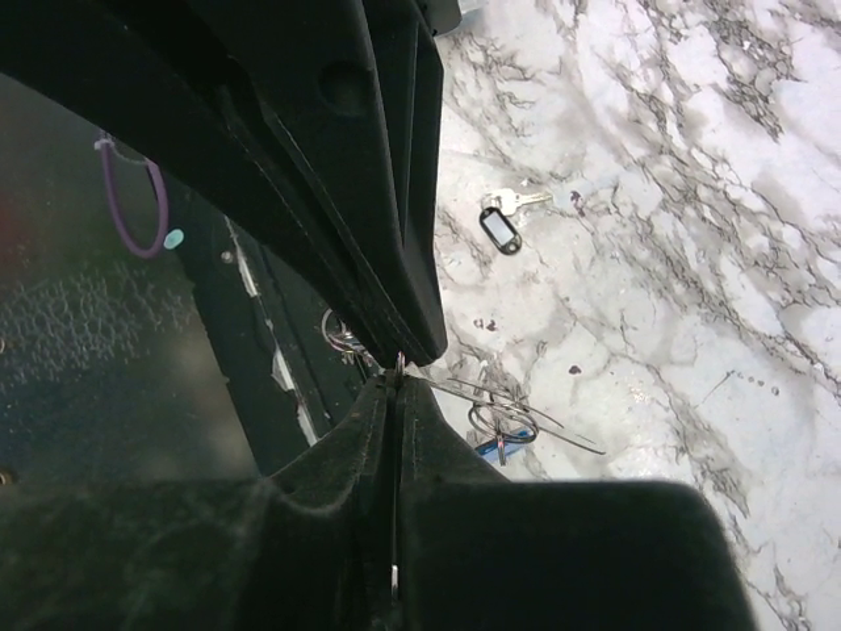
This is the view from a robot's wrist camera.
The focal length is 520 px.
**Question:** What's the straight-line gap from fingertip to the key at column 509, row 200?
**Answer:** 348 mm.

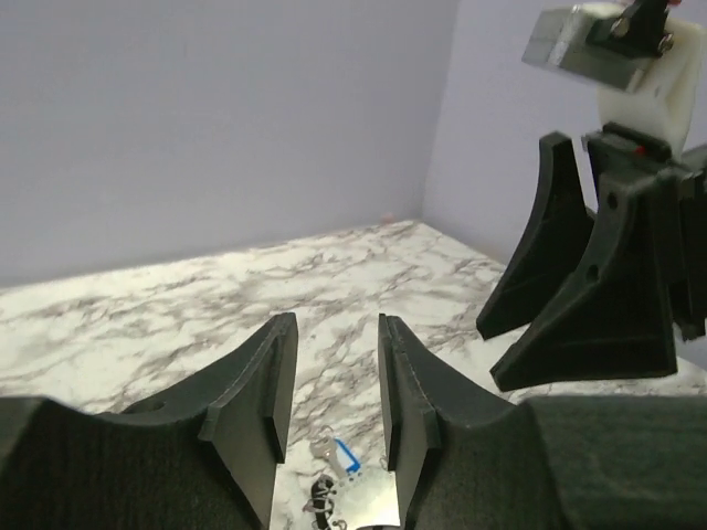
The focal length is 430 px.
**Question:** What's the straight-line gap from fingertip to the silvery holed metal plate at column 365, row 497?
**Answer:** 299 mm.

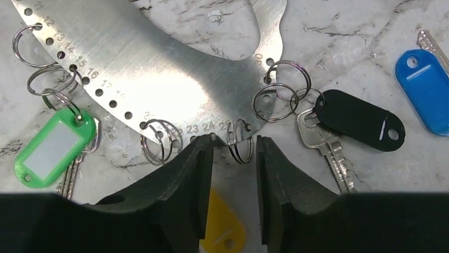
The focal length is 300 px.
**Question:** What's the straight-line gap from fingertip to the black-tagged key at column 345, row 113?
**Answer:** 59 mm.

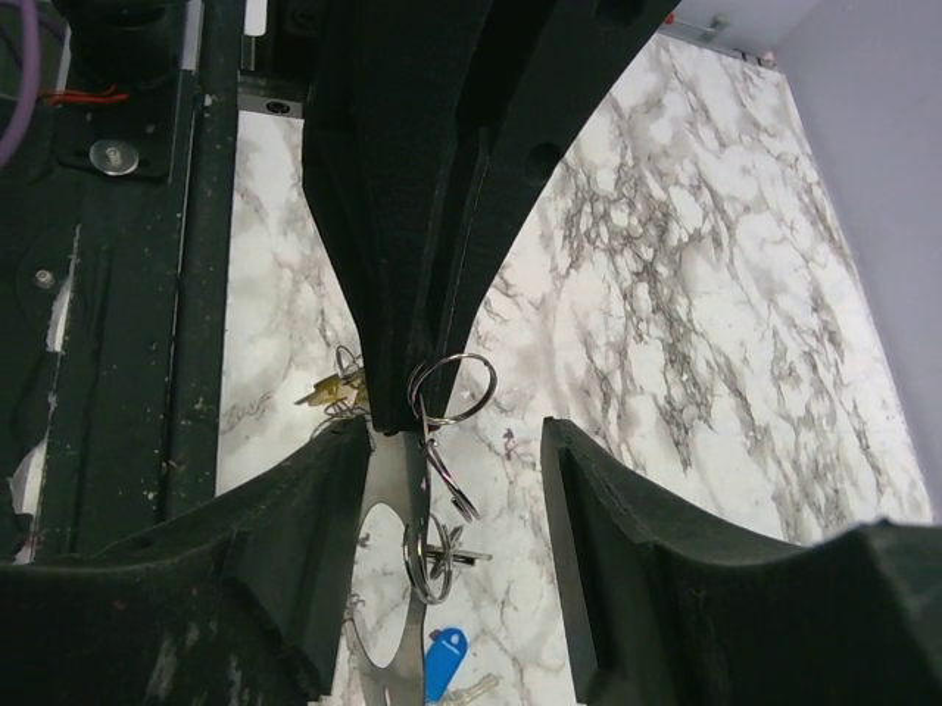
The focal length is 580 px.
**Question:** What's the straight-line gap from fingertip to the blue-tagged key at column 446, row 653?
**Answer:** 288 mm.

